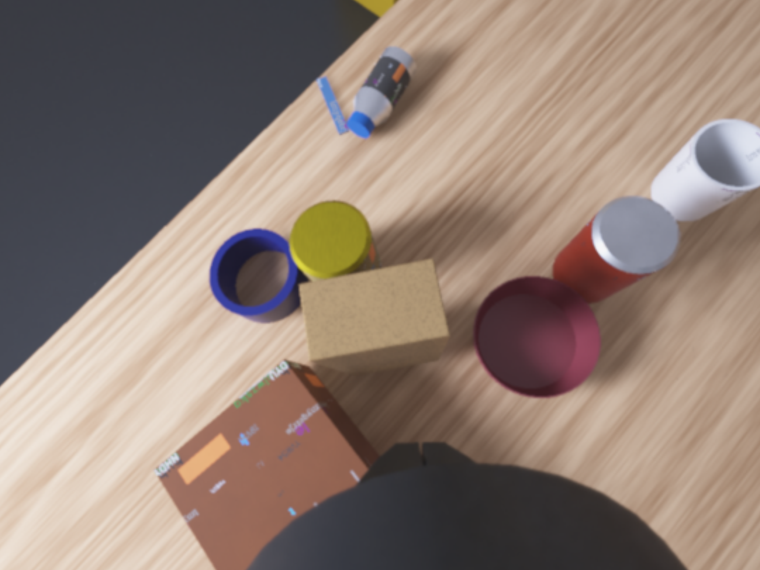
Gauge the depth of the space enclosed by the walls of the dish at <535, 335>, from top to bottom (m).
0.038
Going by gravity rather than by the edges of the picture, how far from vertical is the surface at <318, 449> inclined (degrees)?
90
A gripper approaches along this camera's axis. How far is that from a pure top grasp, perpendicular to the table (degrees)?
15
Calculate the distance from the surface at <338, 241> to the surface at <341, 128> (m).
0.214
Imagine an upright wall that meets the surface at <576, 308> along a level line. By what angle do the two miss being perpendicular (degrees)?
78
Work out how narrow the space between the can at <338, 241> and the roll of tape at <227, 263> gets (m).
0.009
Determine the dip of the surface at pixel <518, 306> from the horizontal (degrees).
0
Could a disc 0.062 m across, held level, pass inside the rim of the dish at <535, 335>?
yes
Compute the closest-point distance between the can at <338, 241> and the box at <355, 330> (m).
0.026
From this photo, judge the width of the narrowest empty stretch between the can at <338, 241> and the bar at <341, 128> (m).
0.136
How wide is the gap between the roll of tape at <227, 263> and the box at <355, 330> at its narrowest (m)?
0.059
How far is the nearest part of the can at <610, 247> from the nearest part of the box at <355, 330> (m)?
0.134
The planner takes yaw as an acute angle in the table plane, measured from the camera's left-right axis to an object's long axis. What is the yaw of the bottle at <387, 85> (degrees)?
61
